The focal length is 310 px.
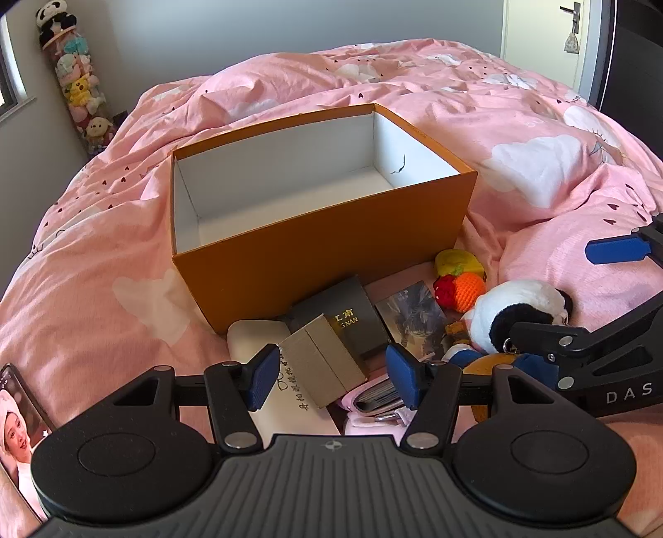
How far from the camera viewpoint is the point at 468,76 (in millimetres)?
804

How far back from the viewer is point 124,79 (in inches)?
54.94

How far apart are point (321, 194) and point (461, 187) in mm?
224

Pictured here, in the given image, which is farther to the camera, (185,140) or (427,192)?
(185,140)

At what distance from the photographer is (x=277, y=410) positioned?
0.728 ft

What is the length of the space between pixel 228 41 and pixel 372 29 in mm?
969

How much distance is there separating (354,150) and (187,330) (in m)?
0.355

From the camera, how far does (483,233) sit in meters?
0.360

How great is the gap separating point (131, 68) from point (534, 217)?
228.3 centimetres

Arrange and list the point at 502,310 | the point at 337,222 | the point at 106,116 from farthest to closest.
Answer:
1. the point at 106,116
2. the point at 337,222
3. the point at 502,310

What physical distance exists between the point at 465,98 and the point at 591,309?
1.606 ft

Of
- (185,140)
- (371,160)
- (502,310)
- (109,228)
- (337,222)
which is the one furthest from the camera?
(185,140)

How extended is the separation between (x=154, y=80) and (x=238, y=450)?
228.2cm

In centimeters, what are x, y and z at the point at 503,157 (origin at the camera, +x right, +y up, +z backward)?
(22.2, 15.4, -33.8)

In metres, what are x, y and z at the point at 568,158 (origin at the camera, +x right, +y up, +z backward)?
(0.313, 0.156, -0.300)

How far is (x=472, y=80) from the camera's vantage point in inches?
30.33

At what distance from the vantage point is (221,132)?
57.1cm

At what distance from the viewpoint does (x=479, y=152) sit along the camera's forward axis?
36.4 centimetres

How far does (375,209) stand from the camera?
0.258 m

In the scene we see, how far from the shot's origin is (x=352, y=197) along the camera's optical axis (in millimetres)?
444

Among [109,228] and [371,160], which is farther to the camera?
[371,160]

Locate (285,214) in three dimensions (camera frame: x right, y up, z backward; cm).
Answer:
(-6.6, 8.8, -42.9)

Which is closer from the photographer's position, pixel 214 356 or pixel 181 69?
pixel 214 356
